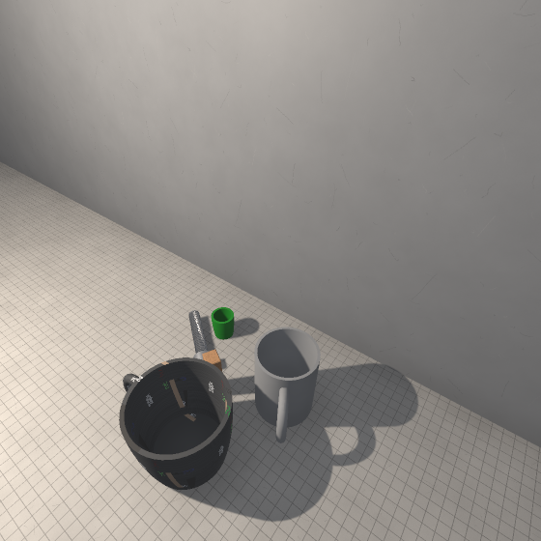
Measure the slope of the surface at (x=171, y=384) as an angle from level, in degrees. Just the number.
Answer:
86
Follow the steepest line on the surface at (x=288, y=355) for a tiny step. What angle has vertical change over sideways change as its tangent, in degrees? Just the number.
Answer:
90
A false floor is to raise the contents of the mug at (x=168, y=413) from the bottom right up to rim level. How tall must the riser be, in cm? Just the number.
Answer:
8.6
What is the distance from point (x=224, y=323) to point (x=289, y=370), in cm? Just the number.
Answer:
10.5
